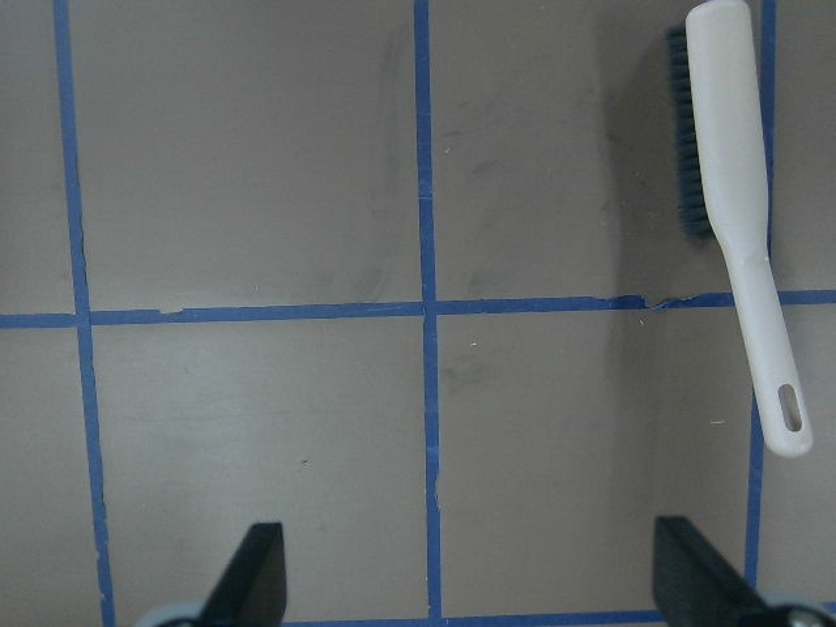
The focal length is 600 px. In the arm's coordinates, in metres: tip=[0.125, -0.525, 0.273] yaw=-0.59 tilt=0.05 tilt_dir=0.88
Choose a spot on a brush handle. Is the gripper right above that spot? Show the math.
Brush handle: pixel (781, 408)
Spot straight below the gripper: (437, 376)
Error right in the image ≈ 0.199 m
Error up in the image ≈ -0.009 m
Image right, in the arm's axes = (cos(yaw), sin(yaw)) = (cos(-0.59), sin(-0.59)) = (0.831, -0.556)
Image up, in the arm's axes = (-sin(yaw), cos(yaw)) = (0.556, 0.831)
Move = error right * image right + error up * image up = 0.199 * (0.831, -0.556) + (-0.009) * (0.556, 0.831) = (0.160, -0.118) m
New position = tip + move = (0.125, -0.525) + (0.160, -0.118) = (0.285, -0.643) m
Length of the move = sqrt(0.160^2 + (-0.118)^2) = 0.199 m
Lined up (within 0.02 m)? 0.199 >= 0.02, so no
